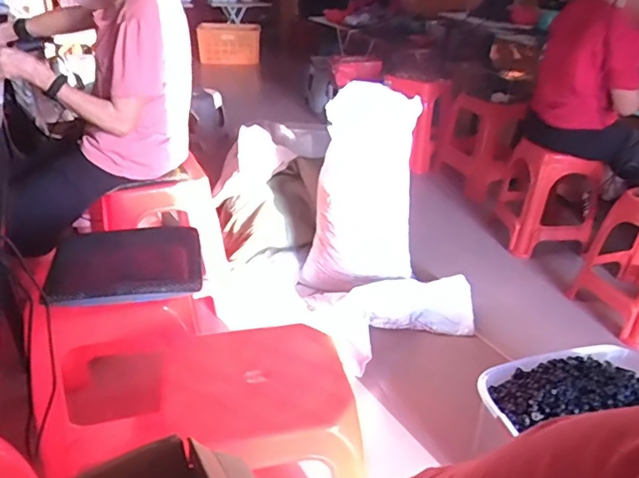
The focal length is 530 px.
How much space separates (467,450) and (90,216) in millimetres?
1396

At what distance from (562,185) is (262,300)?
1.388 m

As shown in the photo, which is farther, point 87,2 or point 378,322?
point 378,322

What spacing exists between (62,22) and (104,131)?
1.804 ft

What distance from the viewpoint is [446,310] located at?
173.0cm

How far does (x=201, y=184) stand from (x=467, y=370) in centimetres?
98.1

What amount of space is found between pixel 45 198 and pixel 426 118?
1.914 m

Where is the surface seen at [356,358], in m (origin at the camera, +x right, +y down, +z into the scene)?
(0.111, 0.355, 1.564)

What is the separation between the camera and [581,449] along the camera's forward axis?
205 mm

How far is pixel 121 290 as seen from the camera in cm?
104.8

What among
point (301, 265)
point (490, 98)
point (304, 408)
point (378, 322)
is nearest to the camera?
point (304, 408)

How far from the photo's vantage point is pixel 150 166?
1.438 meters

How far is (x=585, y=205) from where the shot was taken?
2.337m

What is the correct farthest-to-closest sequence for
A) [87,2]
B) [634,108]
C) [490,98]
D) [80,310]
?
[490,98] → [634,108] → [87,2] → [80,310]

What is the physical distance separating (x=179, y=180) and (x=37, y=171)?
1.213ft

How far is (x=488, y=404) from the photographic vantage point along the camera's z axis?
115.1 cm

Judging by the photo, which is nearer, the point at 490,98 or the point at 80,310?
the point at 80,310

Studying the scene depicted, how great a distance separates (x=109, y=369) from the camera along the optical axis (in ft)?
4.617

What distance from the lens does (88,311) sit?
3.385ft

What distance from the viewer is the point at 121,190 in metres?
1.458

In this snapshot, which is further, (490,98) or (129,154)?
(490,98)

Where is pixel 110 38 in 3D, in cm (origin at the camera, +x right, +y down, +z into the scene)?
(-50.4, -48.3, 126.8)

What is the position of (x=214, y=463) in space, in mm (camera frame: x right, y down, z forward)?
(-126, 270, 631)
